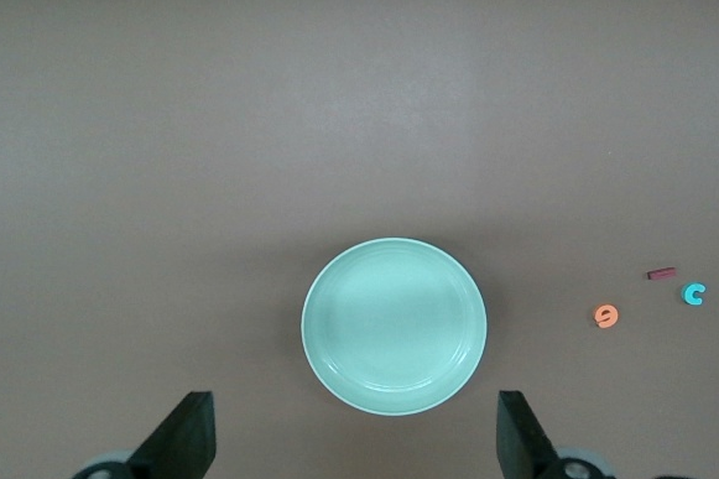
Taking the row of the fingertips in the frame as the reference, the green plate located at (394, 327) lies above it.
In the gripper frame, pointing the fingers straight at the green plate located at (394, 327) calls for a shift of 1.7 centimeters to the right and 8.8 centimeters down.
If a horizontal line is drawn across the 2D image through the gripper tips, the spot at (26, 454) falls below it.
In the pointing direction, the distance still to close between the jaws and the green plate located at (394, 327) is 36.1 centimeters.
